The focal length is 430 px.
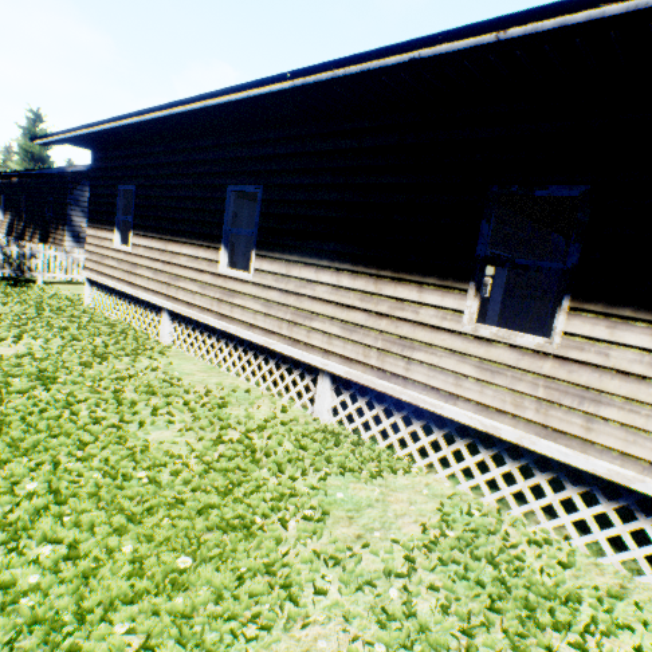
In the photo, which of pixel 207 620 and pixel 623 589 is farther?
pixel 623 589

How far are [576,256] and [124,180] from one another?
10.7 m

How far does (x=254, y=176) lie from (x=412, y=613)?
261 inches

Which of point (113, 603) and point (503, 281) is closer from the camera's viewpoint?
point (113, 603)

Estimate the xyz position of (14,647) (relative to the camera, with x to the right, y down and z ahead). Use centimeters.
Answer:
(-177, 183, 252)

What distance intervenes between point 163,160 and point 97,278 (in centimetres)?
435

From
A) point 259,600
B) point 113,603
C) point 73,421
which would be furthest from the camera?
point 73,421

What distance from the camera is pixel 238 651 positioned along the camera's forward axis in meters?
2.66

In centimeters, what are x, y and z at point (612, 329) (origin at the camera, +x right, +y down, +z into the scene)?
(261, 3, 379)

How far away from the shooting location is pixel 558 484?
17.7 feet

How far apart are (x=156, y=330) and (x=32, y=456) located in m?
6.52

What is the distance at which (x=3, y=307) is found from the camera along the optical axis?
1141 centimetres

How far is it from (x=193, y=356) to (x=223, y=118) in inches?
180

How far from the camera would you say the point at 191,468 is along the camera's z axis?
15.1ft

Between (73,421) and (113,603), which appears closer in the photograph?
(113,603)

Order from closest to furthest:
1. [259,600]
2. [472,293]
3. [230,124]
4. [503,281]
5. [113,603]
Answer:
[113,603] < [259,600] < [472,293] < [230,124] < [503,281]

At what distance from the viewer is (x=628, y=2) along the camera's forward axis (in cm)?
268

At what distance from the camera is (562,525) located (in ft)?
14.6

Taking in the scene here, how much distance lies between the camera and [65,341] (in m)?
8.69

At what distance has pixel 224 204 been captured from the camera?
8032 millimetres

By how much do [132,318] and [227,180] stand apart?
5.06 m

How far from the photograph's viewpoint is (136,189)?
1061 centimetres

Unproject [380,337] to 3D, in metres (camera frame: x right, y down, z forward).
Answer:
(0.72, 0.15, 5.60)
